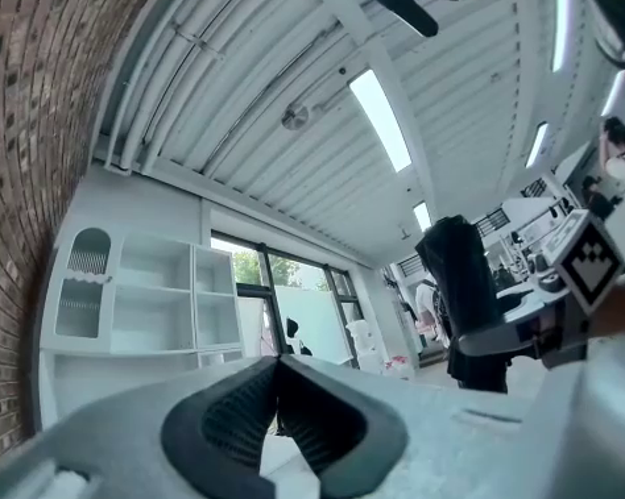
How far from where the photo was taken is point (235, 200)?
1968 mm

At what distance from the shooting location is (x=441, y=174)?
2735mm

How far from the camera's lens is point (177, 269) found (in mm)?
1119

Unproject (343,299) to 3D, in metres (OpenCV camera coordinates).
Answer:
(0.607, 0.953, 3.767)

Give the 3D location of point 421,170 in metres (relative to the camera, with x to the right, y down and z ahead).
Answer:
(1.402, -1.006, 2.378)

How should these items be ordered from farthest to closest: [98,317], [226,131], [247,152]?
[247,152], [226,131], [98,317]

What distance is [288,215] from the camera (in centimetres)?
271.4

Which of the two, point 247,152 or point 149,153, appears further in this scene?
point 247,152

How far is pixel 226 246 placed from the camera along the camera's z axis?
2134 mm

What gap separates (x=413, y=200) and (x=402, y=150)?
168.4 cm

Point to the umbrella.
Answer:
[464,303]

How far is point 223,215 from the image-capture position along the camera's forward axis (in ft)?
6.268

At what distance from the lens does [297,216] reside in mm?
2793

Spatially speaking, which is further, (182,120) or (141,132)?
(182,120)

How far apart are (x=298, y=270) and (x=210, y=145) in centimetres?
216.5

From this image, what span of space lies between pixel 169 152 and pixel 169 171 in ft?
0.612

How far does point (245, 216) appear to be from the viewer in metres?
2.157

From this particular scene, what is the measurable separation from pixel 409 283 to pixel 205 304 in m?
5.250
